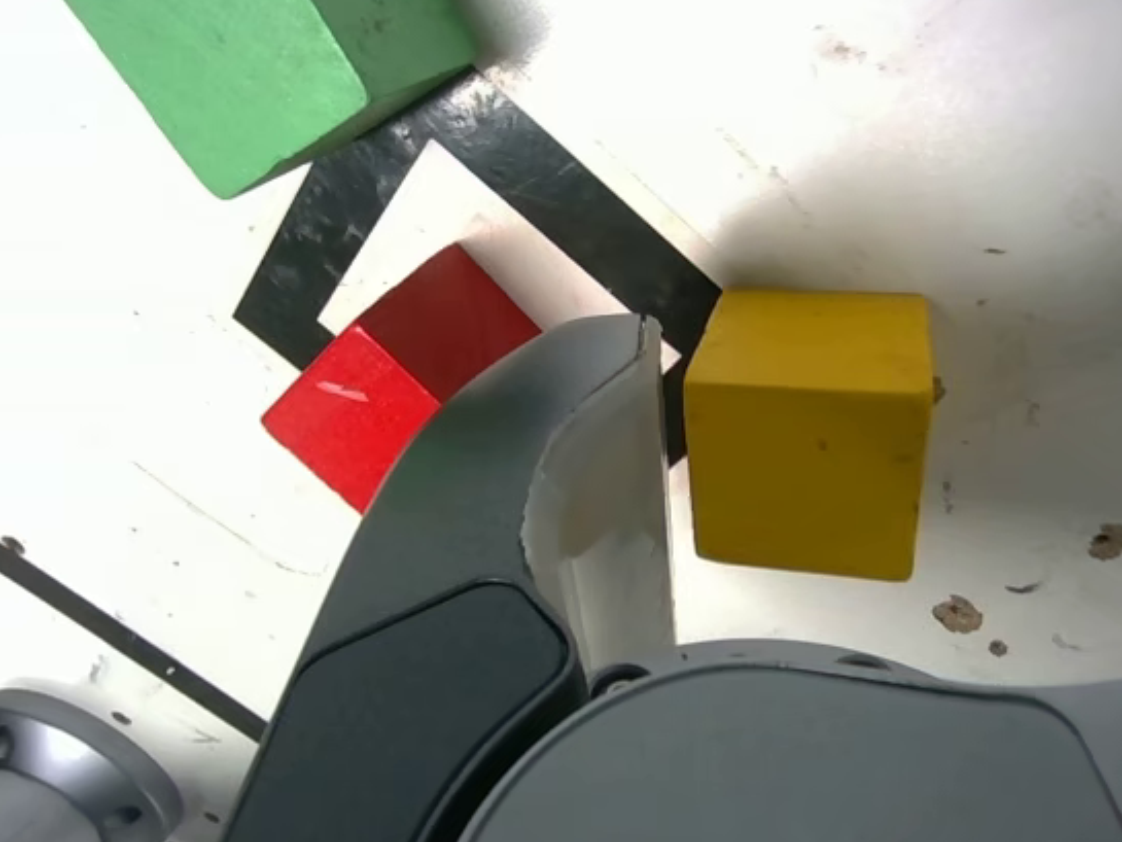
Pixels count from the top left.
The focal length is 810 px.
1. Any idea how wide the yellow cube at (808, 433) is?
The span of the yellow cube at (808, 433) from edge to edge is 4.0 centimeters.
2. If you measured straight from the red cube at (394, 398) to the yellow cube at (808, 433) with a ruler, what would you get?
The actual distance between the red cube at (394, 398) and the yellow cube at (808, 433) is close to 7.7 centimeters.
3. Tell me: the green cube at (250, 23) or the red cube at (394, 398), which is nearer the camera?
Between the green cube at (250, 23) and the red cube at (394, 398), the lens is nearest to the green cube.
